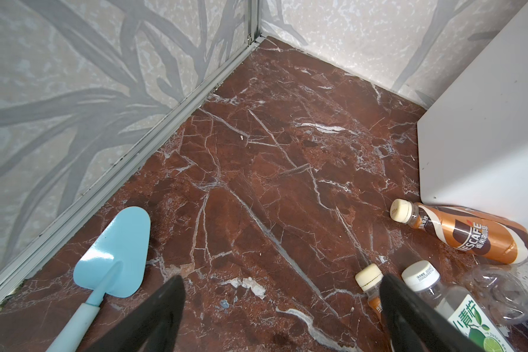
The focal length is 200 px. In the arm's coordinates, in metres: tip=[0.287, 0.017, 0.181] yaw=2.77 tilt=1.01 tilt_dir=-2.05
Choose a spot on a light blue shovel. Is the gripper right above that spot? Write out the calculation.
Light blue shovel: at (109, 268)
Going straight down, the gripper lands at: (256, 296)
Offset right in the picture ≈ -0.169 m
Offset up in the picture ≈ 0.027 m
Picture right, in the arm's axes = (cos(yaw), sin(yaw)) = (cos(2.77), sin(2.77)) = (-0.932, 0.363)
Picture up, in the arm's axes = (-sin(yaw), cos(yaw)) = (-0.363, -0.932)
Move = offset right · picture right + offset up · picture up = -0.169 · (-0.932, 0.363) + 0.027 · (-0.363, -0.932) = (0.148, -0.087) m
Goal = tip + move = (0.287, 0.017) + (0.148, -0.087) = (0.435, -0.070) m
Distance to move = √(0.148² + (-0.087)²) = 0.172 m
Lined up (within 0.02 m)? 0.172 ≥ 0.02, so no
